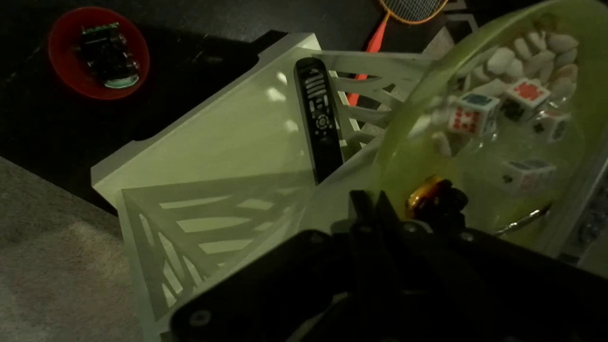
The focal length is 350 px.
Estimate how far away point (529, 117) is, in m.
0.173
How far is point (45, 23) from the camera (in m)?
0.475
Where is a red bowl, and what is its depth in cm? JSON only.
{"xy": [87, 17], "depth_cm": 46.9}
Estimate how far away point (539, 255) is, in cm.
11.0
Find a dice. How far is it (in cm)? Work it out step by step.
Position in the image: (471, 120)
Edges: (469, 135), (477, 93)
Size in the image = sqrt((477 - 469)^2 + (135 - 93)^2) = 43 px
Real size ≈ 2.0 cm
Distance from the camera = focal length * real size / size in the image = 350 * 2.0 / 43 = 16.3 cm
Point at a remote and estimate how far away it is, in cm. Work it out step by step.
Position in the image: (317, 105)
Edges: (305, 122), (334, 116)
Size in the image = sqrt((334 - 305)^2 + (122 - 116)^2) = 30 px
Real size ≈ 5.3 cm
Distance from the camera = focal length * real size / size in the image = 350 * 5.3 / 30 = 61.8 cm
